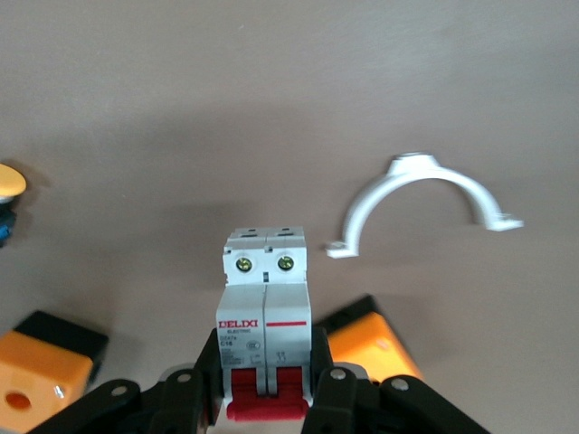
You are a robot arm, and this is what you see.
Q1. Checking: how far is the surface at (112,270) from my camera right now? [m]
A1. 0.324 m

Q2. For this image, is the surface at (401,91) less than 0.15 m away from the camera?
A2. Nope

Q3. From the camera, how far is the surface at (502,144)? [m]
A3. 0.270 m

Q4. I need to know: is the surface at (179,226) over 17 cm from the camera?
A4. Yep

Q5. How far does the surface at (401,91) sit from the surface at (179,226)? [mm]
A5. 211 mm

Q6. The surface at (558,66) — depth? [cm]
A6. 25.0 cm

